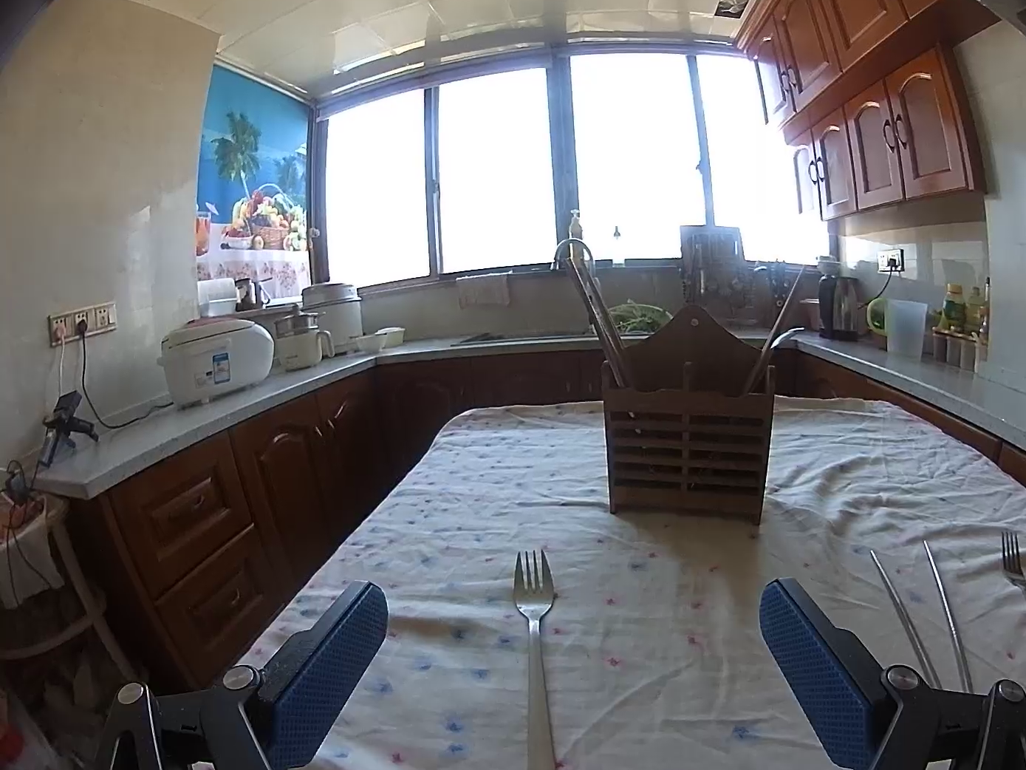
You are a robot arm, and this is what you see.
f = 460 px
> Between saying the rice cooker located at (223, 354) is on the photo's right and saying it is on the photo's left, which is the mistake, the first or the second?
the first
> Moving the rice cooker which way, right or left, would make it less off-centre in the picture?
right
